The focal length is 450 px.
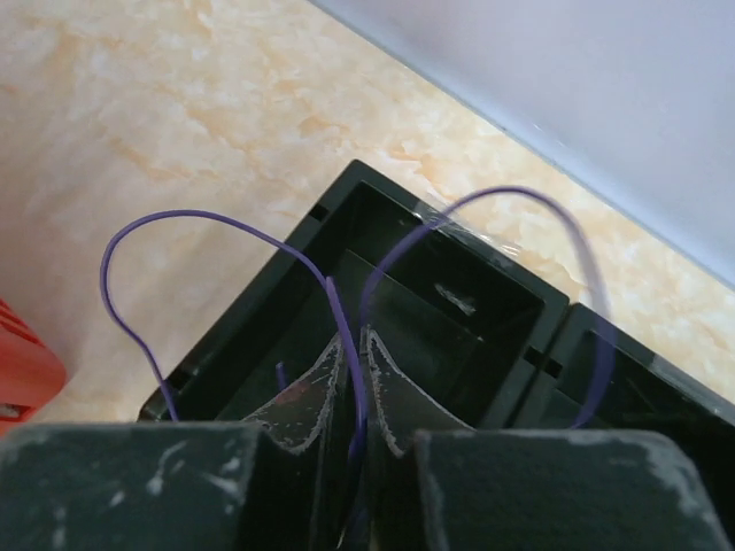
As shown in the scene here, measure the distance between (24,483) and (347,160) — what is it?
0.289 m

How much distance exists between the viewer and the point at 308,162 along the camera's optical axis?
0.300 metres

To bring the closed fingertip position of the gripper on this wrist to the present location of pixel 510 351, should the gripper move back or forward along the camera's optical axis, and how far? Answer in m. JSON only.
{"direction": "forward", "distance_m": 0.054}

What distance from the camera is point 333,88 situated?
1.060ft

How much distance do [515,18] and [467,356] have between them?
21.3cm

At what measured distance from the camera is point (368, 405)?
0.088 metres

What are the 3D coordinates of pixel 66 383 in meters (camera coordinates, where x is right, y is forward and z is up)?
(-0.159, 0.235, -0.055)

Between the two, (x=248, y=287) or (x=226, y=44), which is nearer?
(x=248, y=287)

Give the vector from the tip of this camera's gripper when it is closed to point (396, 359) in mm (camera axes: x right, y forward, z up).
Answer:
(21, 109, -26)

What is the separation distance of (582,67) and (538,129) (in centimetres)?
5.8

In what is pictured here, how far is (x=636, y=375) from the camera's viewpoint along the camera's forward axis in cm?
20.1

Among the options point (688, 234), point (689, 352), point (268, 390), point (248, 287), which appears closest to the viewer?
point (248, 287)

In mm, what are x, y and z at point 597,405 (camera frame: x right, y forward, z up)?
(128, 249, -71)

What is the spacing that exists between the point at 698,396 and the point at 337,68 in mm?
299

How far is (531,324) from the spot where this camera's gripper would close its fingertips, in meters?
0.092

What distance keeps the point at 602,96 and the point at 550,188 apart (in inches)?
2.57

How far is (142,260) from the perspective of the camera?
26.3cm

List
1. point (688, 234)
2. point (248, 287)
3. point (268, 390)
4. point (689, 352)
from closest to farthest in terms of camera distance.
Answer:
point (248, 287) → point (268, 390) → point (689, 352) → point (688, 234)

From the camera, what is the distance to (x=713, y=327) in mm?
297

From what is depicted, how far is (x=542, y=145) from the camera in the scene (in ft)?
1.087

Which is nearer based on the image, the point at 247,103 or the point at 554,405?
the point at 554,405

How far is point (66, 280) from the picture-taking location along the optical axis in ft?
0.830

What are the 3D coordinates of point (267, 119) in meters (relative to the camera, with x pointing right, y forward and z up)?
(-0.069, 0.307, 0.109)

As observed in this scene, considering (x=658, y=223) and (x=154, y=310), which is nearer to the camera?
(x=154, y=310)

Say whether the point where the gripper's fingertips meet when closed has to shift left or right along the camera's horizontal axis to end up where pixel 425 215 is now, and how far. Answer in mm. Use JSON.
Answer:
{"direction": "right", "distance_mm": 30}

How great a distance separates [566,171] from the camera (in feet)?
1.078

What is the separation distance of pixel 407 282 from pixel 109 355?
17.0 cm
